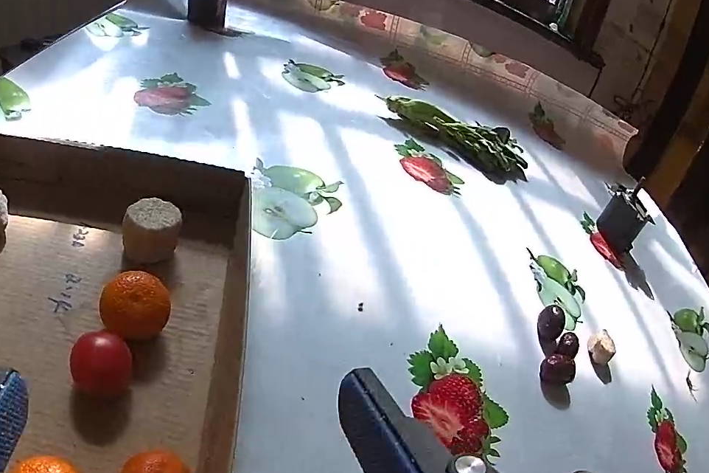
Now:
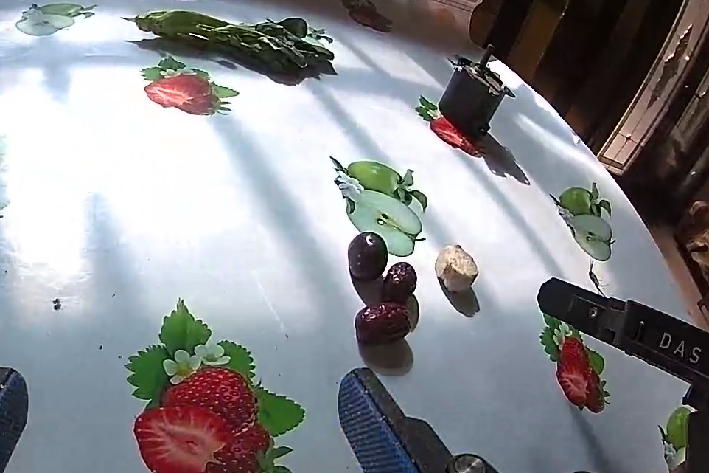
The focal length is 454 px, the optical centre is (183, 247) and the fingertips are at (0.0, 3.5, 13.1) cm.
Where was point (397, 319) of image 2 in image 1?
[568, 368]
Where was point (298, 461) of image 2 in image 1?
[503, 449]
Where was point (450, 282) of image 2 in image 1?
[597, 355]
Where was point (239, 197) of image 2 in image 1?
[470, 262]
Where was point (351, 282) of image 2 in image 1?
[537, 339]
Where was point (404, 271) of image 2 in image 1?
[572, 338]
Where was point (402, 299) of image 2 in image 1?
[571, 357]
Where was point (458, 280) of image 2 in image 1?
[603, 354]
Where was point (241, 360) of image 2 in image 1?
[475, 373]
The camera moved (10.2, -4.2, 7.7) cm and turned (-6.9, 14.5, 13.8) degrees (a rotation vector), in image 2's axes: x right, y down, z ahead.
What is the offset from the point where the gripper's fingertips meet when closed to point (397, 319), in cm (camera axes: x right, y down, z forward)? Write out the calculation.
Same point in image 1: (568, 368)
Lens distortion: noticeable, but triangulation still works here
With the camera's turn undone = (568, 368) rotated by (6.9, -14.5, -13.8) degrees = (408, 231)
Disparity in y = 231 - 319 = -88 px
Pixels from centre = 231 - 247 = -16 px
Depth = (focal length * move down - pixels from centre * move ahead) / disparity = (454 * (-4.2) - (-16) * 7.7) / (-88) = (-1906.8 - (-123.2)) / (-88) = -1783.6 / (-88) = 20.3 cm
Right of the camera ~ 10.5 cm
Down from the camera ~ 3.5 cm
Offset = (right, down, depth) - fingertips = (10.5, 3.5, 20.3) - (0.0, 3.5, 13.1) = (10.5, 0.0, 7.2) cm
Between the fingers? no
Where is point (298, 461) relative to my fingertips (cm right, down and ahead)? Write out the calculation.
Same point in image 1: (503, 449)
Lens distortion: too large to triangulate
Estimated depth ~ 17.6 cm
Right of the camera ~ 4.9 cm
Down from the camera ~ 9.2 cm
Offset = (right, down, depth) - fingertips = (4.9, 9.2, 17.6) - (0.0, 3.5, 13.1) = (4.9, 5.7, 4.5) cm
Between the fingers? no
